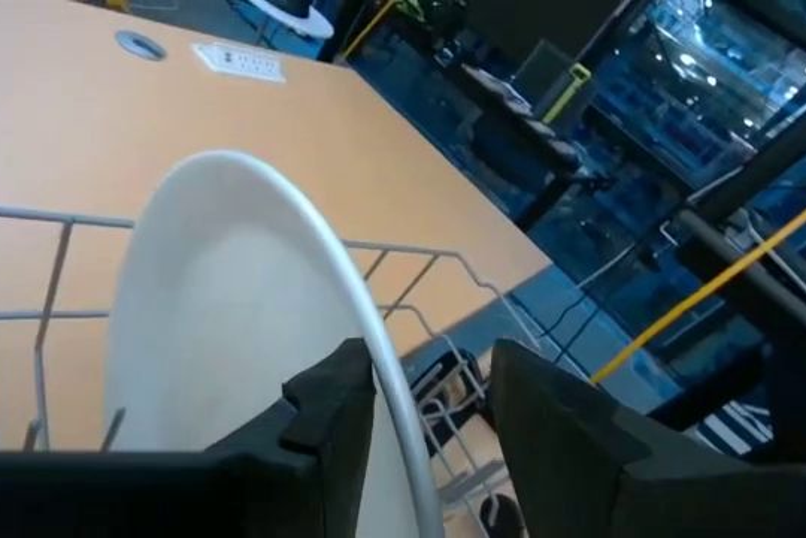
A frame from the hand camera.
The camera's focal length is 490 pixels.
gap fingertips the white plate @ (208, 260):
9.8 cm
